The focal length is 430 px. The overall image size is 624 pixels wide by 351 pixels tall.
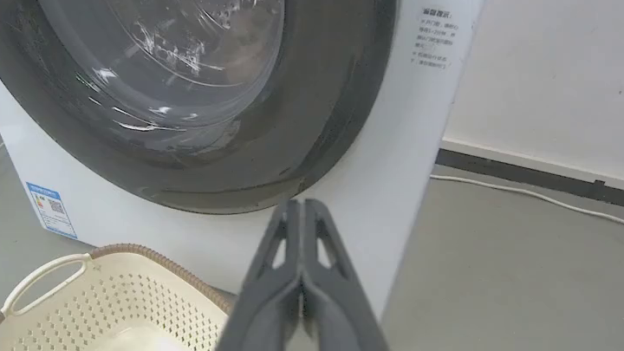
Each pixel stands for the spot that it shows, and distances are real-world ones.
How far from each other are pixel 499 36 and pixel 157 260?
2.429 ft

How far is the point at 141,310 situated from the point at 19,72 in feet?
1.196

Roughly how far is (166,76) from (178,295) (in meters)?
0.290

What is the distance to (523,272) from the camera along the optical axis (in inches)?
31.06

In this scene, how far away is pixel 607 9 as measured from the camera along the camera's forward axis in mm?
759

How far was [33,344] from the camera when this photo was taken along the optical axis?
50.9 cm

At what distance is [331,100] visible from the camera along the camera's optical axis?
1.172 ft

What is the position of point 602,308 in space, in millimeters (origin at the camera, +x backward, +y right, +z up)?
(-736, 502, -231)

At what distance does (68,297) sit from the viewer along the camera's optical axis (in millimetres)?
539

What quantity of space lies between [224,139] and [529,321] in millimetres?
597

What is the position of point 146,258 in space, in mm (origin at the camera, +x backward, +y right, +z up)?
(-561, -226, -113)

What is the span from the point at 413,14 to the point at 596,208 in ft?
2.703

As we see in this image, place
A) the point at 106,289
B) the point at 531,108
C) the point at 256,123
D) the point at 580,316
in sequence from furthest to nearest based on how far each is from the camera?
1. the point at 531,108
2. the point at 580,316
3. the point at 106,289
4. the point at 256,123

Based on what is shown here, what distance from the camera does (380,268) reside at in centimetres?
52.3

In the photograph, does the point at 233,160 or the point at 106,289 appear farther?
the point at 106,289

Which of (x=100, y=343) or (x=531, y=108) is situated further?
(x=531, y=108)

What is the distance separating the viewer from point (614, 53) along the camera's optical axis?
2.603 feet

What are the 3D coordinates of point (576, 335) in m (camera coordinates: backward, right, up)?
(-0.690, 0.430, -0.261)

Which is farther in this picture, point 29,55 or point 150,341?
point 150,341

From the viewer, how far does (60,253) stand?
73.2 cm

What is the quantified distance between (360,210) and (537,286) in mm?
478

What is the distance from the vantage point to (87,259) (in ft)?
1.784

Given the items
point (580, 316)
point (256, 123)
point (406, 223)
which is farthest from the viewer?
point (580, 316)
